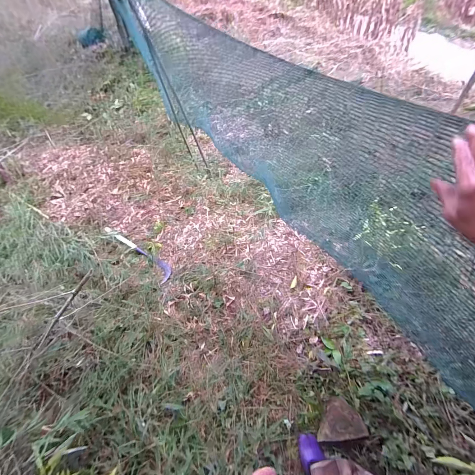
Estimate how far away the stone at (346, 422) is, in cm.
105.8
